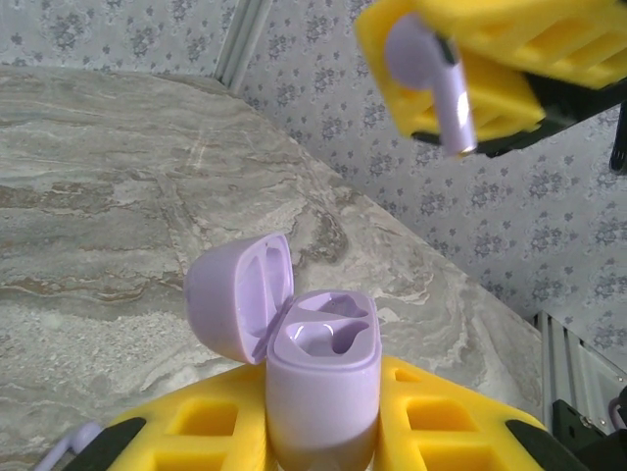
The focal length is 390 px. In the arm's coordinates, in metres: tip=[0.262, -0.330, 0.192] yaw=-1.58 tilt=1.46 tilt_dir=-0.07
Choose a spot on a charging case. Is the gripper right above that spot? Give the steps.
Charging case: at (323, 393)
Going straight down, the gripper lands at: (323, 380)
Error right in the image ~ -0.012 m
Error up in the image ~ -0.021 m
Image right, in the arm's axes = (cos(yaw), sin(yaw)) = (cos(-1.58), sin(-1.58)) = (-0.009, -1.000)
Image up, in the arm's axes = (-sin(yaw), cos(yaw)) = (1.000, -0.009)
Move = error right * image right + error up * image up = -0.012 * (-0.009, -1.000) + (-0.021) * (1.000, -0.009) = (-0.021, 0.012) m
New position = tip + move = (0.262, -0.330) + (-0.021, 0.012) = (0.241, -0.318) m
Length of the move = sqrt((-0.021)**2 + 0.012**2) = 0.024 m
Lined up (within 0.02 m)? 0.024 >= 0.02, so no
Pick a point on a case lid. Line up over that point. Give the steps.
Case lid: at (236, 295)
Going straight down, the gripper lands at: (323, 380)
Error right in the image ~ -0.029 m
Error up in the image ~ -0.009 m, ignoring height (the point only appears above the landing spot because of the viewpoint)
Image right, in the arm's axes = (cos(yaw), sin(yaw)) = (cos(-1.58), sin(-1.58)) = (-0.009, -1.000)
Image up, in the arm's axes = (-sin(yaw), cos(yaw)) = (1.000, -0.009)
Move = error right * image right + error up * image up = -0.029 * (-0.009, -1.000) + (-0.009) * (1.000, -0.009) = (-0.009, 0.029) m
New position = tip + move = (0.262, -0.330) + (-0.009, 0.029) = (0.253, -0.301) m
Length of the move = sqrt((-0.009)**2 + 0.029**2) = 0.030 m
Already lined up (within 0.02 m)? 0.030 >= 0.02, so no
